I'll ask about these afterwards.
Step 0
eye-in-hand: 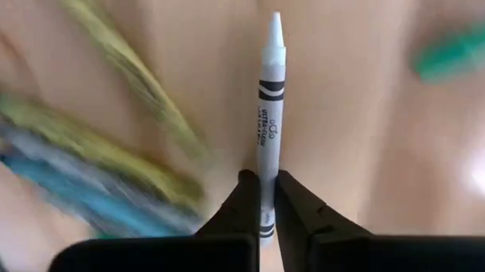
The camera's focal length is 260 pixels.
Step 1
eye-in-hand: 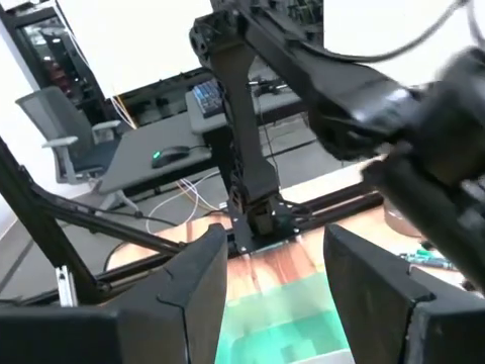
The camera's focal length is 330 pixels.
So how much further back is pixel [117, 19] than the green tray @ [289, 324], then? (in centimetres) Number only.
235.7
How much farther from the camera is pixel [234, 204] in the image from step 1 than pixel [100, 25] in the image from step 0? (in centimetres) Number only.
54.9
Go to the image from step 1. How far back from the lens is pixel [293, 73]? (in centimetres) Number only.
31.2
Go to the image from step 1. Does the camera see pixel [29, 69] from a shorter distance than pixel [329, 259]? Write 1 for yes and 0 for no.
0
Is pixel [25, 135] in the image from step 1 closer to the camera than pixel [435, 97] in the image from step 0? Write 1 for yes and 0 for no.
0
